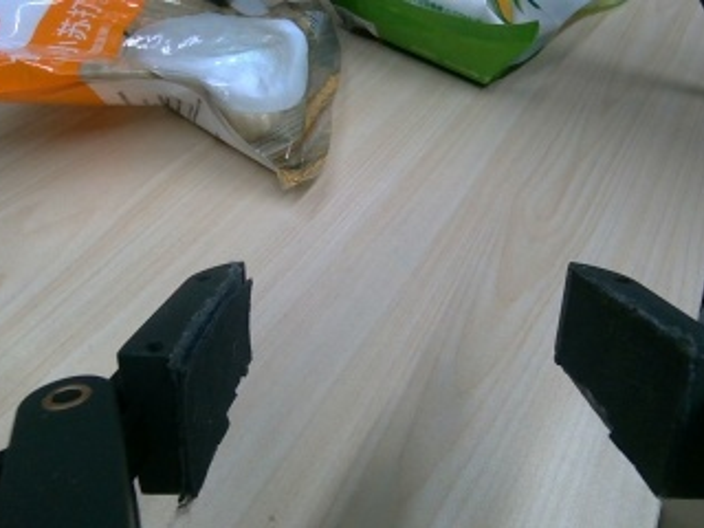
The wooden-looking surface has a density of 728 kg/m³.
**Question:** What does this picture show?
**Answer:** Two black gripper jaws are held open over a light wood-grain surface, with an orange and clear package and a green package near the top edge.

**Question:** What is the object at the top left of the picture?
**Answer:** It is a plastic package with an orange section and a clear section showing something pale inside.

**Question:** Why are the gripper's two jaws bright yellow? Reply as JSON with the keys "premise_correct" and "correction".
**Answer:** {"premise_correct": false, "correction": "The gripper's jaws are black, not bright yellow."}

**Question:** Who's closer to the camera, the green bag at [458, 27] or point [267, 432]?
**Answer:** I'd say point [267, 432].

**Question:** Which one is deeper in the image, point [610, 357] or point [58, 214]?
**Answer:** That would be point [58, 214].

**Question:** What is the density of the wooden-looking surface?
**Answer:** The surface has a density of 728 kg/m³.

